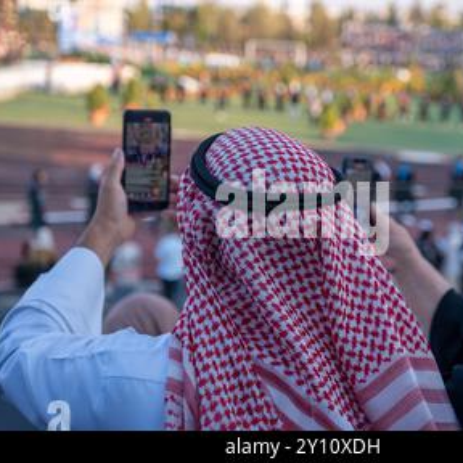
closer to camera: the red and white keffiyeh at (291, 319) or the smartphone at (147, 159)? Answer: The red and white keffiyeh is nearer.
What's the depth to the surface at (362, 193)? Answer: The surface at (362, 193) sits about 2.39 metres away.
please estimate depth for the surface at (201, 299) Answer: Roughly 2.03 metres from the viewpoint.
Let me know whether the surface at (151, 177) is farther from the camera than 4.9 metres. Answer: No.
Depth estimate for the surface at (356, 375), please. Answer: 2.04 metres from the camera.
